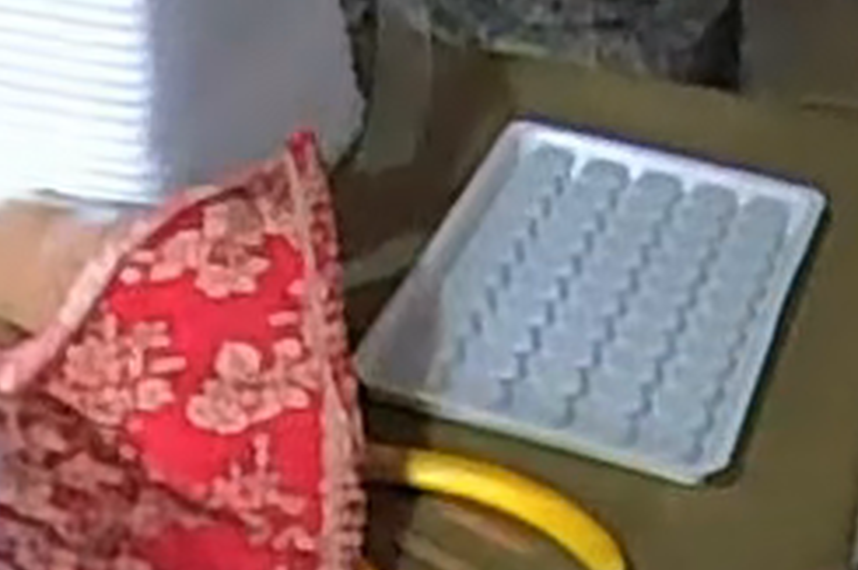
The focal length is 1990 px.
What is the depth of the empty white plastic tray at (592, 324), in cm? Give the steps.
Endpoints: (423, 248), (776, 346)
Physical size ≈ 9.7 cm
Size in the image = √((776 - 423)² + (346 - 248)²) = 366 px
Distance from the camera = focal length × physical size / size in the image = 1990 × 9.7 / 366 = 52.7 cm
